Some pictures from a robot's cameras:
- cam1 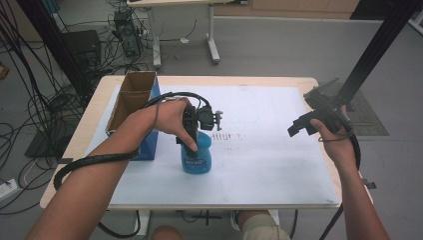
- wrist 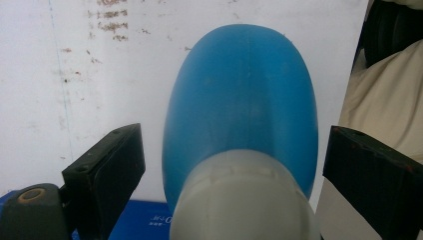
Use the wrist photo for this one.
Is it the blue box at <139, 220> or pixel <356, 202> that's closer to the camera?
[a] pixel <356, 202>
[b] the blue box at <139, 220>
a
